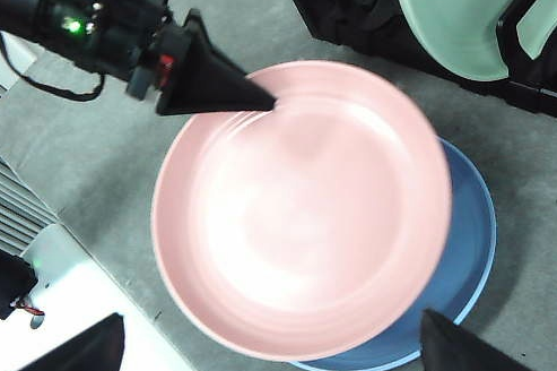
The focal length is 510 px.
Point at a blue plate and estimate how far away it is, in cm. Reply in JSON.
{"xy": [452, 291], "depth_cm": 33.8}
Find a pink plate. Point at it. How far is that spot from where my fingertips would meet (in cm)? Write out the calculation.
Where the fingertips would meet: pixel (276, 327), depth ≈ 12.3 cm
Pink plate: pixel (299, 223), depth ≈ 34.7 cm
Forward = object depth - fingertip depth = 34.7 - 12.3 = 22.4 cm
Right of the fingertips ≈ 1.8 cm
Down from the fingertips ≈ -1.7 cm
Distance = √(forward² + right² + down²) = √(22.4² + 1.8² + (-1.7)²) = 22.5 cm
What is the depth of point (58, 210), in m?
0.595
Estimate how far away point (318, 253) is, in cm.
33.5
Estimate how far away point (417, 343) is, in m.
0.328
